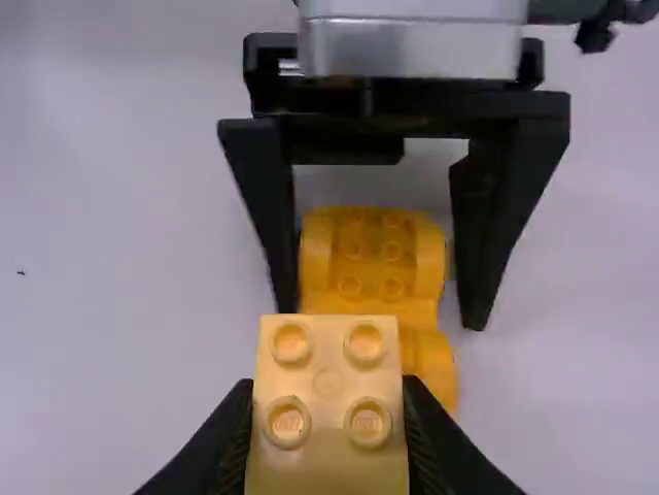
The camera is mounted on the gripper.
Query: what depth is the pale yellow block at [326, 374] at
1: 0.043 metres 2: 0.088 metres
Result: 2
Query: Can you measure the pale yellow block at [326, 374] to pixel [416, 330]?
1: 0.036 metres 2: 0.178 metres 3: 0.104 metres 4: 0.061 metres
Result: 4
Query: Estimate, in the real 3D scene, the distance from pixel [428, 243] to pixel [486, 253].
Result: 0.021 metres
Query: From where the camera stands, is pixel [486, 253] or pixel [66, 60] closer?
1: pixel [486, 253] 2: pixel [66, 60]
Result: 1
